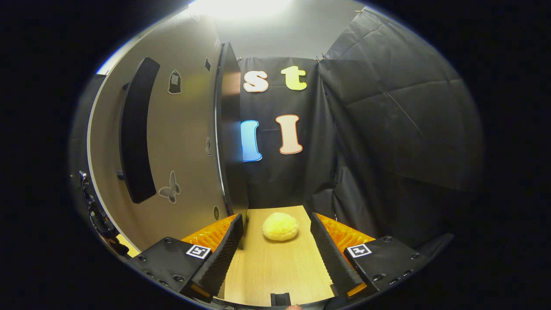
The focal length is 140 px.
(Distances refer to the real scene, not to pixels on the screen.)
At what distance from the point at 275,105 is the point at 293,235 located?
0.809 meters

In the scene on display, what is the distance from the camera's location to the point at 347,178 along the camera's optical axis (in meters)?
0.761

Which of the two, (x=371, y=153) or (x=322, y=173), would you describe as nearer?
(x=371, y=153)

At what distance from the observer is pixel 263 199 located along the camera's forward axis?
0.826m

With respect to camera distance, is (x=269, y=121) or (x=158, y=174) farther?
(x=269, y=121)

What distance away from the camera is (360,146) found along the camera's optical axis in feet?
1.997

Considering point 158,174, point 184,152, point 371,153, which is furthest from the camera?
point 371,153

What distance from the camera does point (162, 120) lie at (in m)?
0.128

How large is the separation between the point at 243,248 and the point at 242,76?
110.5 cm

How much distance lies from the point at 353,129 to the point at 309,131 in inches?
11.93

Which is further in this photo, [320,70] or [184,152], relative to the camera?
[320,70]

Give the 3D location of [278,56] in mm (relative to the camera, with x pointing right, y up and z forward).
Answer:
(24, 912, 849)

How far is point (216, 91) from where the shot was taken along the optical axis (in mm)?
319

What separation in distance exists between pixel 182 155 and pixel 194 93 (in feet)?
0.458

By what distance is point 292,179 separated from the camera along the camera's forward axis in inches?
33.67

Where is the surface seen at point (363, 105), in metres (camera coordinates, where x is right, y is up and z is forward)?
(0.400, 0.257, 0.496)

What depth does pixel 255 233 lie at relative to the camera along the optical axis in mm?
520

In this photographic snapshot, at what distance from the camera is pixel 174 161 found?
15.9cm

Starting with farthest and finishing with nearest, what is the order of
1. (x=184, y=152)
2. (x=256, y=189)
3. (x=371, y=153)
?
(x=256, y=189) → (x=371, y=153) → (x=184, y=152)

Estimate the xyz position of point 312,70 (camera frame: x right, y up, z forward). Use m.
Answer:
(0.283, 0.749, 0.861)

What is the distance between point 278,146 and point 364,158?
19.64 inches

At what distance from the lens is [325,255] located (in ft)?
0.256

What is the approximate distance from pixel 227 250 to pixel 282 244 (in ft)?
1.587
